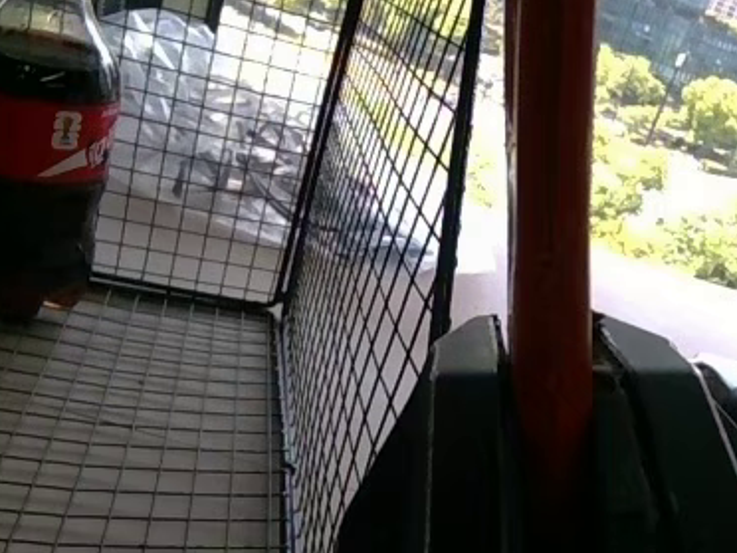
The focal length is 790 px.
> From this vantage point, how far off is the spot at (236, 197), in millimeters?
I'd estimate 480 millimeters.
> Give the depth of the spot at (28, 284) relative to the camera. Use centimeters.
Roughly 31.9 centimeters from the viewpoint.
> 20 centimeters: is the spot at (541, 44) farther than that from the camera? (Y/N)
N
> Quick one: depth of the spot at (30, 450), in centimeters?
Close to 28.0 centimeters.
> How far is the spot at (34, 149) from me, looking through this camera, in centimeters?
About 29.4 centimeters.
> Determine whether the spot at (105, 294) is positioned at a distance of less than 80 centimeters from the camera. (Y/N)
Y
